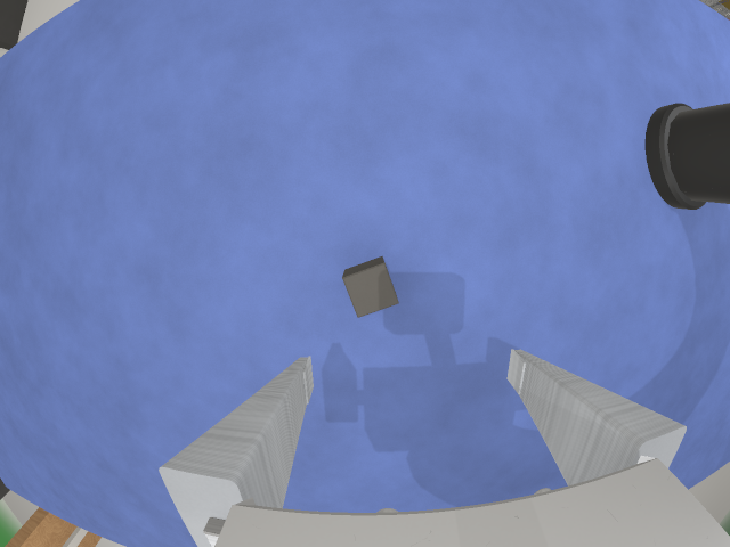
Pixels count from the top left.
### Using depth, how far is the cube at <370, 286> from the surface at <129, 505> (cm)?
41 centimeters

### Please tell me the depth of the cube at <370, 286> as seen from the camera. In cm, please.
19 centimeters

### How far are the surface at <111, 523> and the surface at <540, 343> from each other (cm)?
57 centimeters

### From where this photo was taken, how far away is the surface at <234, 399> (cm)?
24 centimeters

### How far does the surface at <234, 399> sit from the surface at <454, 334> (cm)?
17 centimeters

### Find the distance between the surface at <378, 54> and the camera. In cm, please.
19 centimeters

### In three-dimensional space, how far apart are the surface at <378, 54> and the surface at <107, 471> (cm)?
48 centimeters

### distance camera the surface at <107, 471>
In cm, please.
26 centimeters

